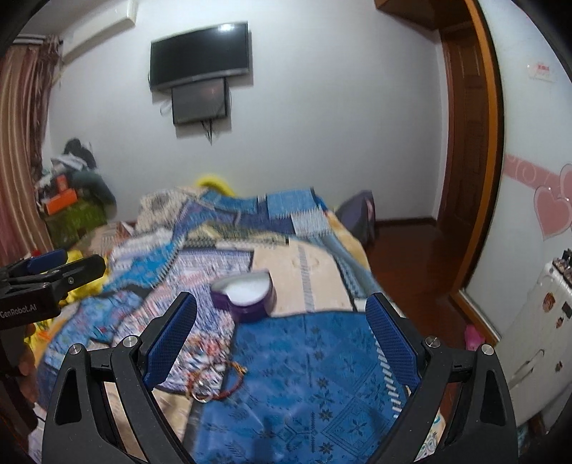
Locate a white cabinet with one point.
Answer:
[536, 338]

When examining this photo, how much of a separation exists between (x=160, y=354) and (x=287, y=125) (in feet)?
5.294

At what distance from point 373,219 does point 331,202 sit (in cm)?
38.1

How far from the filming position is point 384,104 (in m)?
1.385

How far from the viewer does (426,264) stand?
54.57 inches

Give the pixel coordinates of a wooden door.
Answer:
(468, 142)

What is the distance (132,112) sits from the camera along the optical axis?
124.8 centimetres

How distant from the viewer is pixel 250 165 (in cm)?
155.3

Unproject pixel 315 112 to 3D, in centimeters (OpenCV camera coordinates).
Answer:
(27.3, -89.9, 140.9)

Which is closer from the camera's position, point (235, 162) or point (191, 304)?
point (191, 304)

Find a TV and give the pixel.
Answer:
(200,53)

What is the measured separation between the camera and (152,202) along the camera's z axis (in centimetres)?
75.9

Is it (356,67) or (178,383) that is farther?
(356,67)

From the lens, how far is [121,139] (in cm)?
132.4

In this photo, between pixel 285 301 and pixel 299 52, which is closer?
pixel 285 301

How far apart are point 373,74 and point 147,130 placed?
1807 mm

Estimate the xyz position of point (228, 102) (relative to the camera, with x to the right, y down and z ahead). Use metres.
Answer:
(-0.347, -0.931, 1.307)

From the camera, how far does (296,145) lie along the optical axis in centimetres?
151.4

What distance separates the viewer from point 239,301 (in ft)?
0.952

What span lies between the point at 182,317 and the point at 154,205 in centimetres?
79.8
